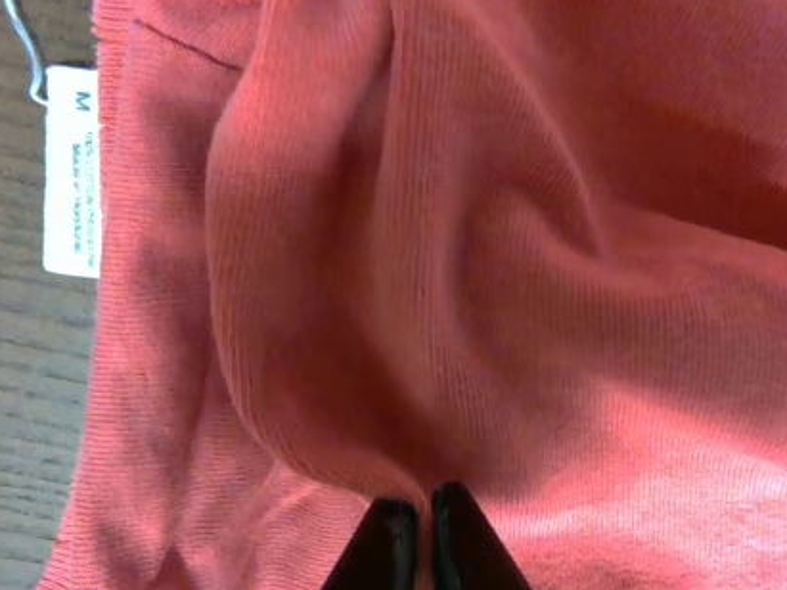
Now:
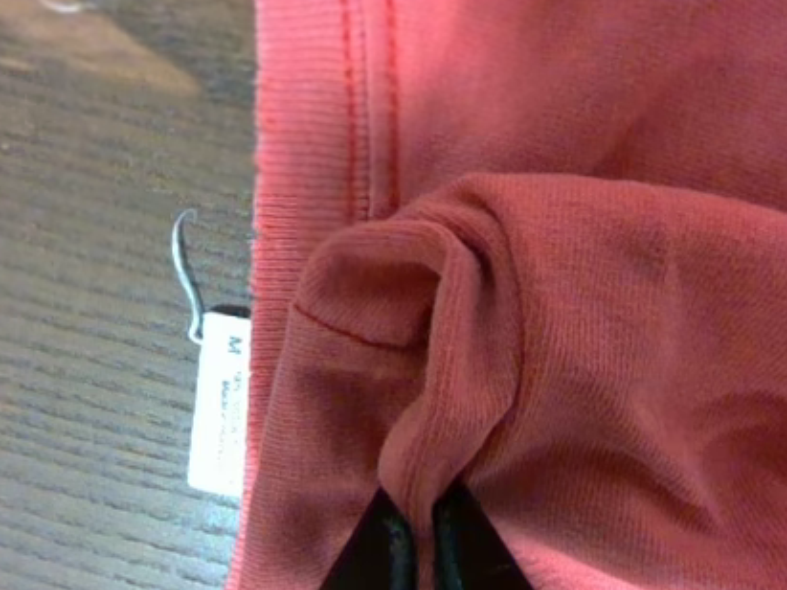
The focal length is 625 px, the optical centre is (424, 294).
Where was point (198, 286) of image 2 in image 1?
[37, 38]
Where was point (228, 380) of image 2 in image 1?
[79, 143]
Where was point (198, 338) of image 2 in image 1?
[41, 98]
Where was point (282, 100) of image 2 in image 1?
out of view
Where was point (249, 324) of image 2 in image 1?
[96, 73]
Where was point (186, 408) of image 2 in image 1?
[36, 184]
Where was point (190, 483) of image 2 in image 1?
[46, 269]
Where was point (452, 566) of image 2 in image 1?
on the gripper
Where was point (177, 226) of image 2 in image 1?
out of view
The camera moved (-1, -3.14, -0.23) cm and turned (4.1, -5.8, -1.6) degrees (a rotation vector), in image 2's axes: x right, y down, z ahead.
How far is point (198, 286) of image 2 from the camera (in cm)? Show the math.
Match in image 1: (37, 38)
Lens distortion: small
Corrected for the turn = (37, 38) rotated by (-4.1, 5.8, 1.6) degrees = (134, 92)
Disparity in y = 92 − 286 = -194 px
Pixels from centre = 92 − 294 = -202 px
Depth = (focal length × move down − pixels from centre × move ahead) ÷ disparity = (625 × (-3.14) − (-202) × (-0.23)) ÷ (-194) = (-1962.5 − 46.46) ÷ (-194) = -2008.96 ÷ (-194) = 10.4 cm
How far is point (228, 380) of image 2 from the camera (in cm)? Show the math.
Match in image 1: (79, 143)
Lens distortion: small
Corrected for the turn = (79, 143) rotated by (-4.1, 5.8, 1.6) degrees = (165, 188)
Disparity in y = 188 − 380 = -192 px
Pixels from centre = 188 − 294 = -106 px
Depth = (focal length × move down − pixels from centre × move ahead) ÷ disparity = (625 × (-3.14) − (-106) × (-0.23)) ÷ (-192) = (-1962.5 − 24.38) ÷ (-192) = -1986.88 ÷ (-192) = 10.3 cm
